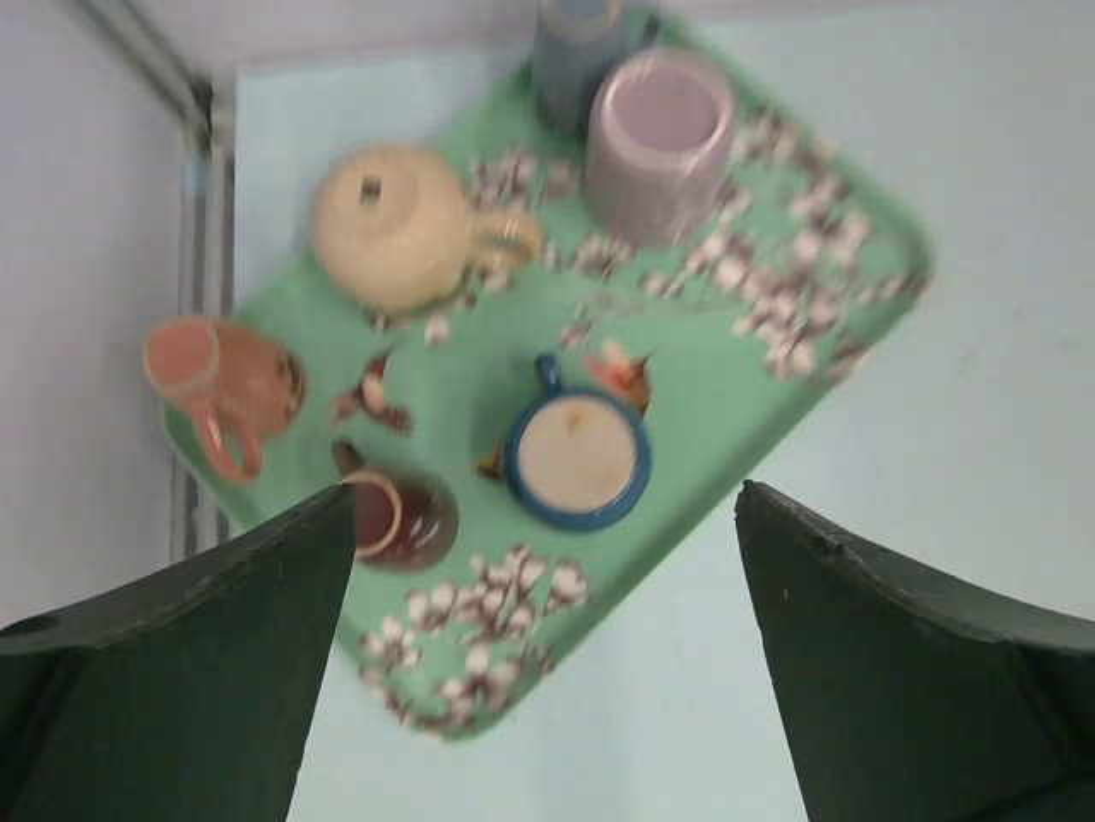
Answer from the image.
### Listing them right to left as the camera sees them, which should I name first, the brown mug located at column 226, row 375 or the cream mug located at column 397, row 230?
the cream mug

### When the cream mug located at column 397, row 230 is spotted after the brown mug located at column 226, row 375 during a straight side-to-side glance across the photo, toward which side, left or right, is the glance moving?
right

